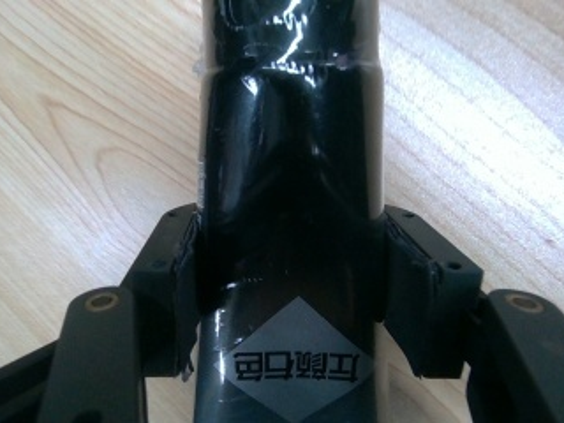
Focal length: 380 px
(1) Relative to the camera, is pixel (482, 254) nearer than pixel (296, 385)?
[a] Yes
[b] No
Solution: b
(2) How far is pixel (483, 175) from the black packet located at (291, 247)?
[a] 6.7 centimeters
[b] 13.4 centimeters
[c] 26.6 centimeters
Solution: a
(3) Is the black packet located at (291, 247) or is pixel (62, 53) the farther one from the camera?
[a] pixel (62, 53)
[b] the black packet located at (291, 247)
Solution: a
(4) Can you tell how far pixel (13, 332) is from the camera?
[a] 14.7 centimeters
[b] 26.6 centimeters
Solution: a
